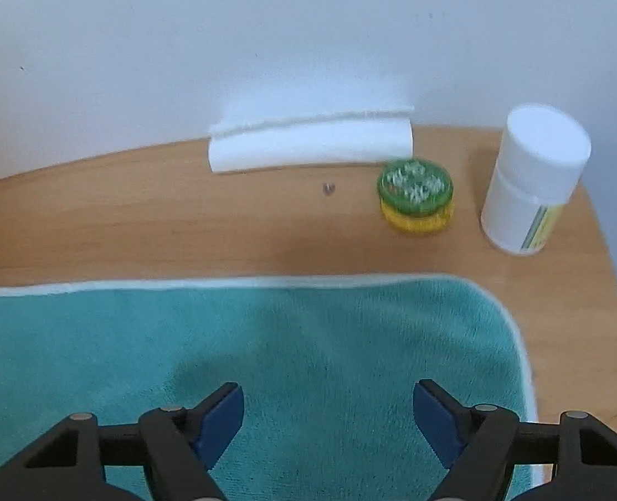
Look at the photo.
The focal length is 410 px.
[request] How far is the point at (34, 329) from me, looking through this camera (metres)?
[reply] 0.231 m.
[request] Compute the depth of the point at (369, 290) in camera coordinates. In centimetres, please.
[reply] 21.9 cm.
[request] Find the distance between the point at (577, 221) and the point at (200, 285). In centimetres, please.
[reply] 24.2 cm.
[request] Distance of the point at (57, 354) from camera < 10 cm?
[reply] No.
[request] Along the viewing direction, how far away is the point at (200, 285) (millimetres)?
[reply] 234 mm.
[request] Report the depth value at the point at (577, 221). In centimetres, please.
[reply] 23.2 cm.
